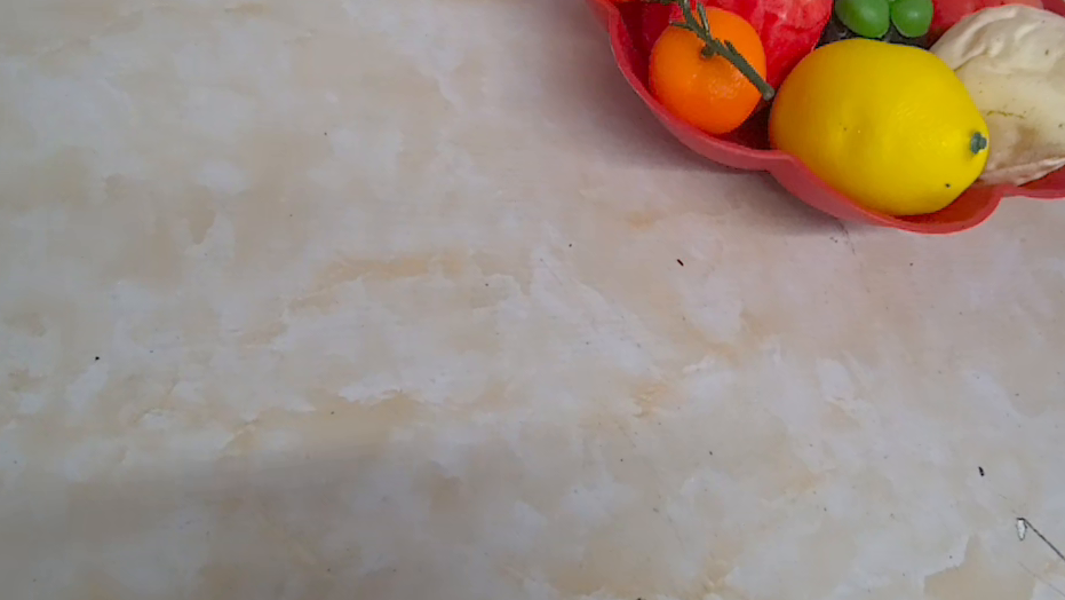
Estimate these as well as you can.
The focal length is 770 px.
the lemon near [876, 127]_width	0.07 m
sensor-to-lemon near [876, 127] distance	0.26 m
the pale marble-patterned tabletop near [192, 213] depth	0.26 m
